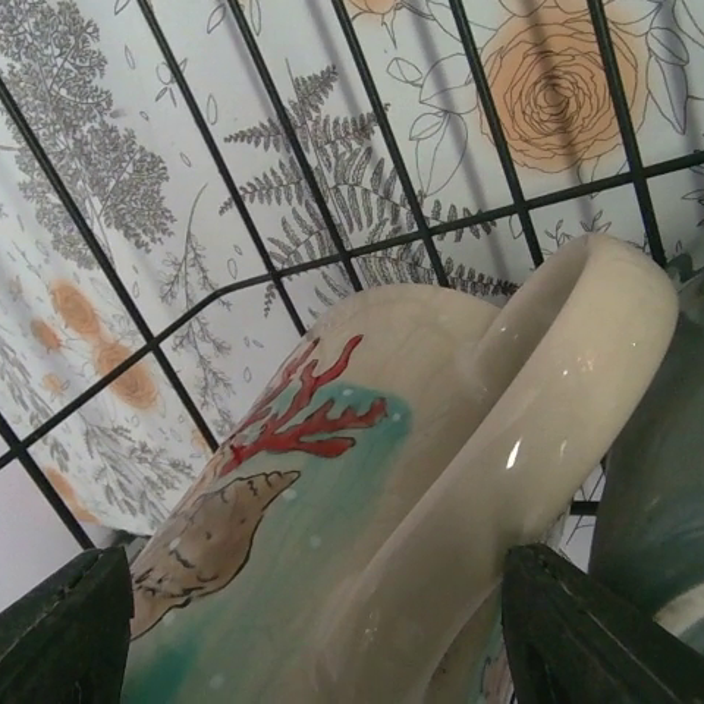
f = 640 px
To slide the glossy handle near 578,333 until it touches the cream mug near 415,448, which way, left or right, must the glossy handle near 578,333 be pushed as seen in the image?
=> left
If sunlight bounced off a mirror at the glossy handle near 578,333 and landed on the cream mug near 415,448, which way in the frame would the reflected light travel, right or left?
=> left
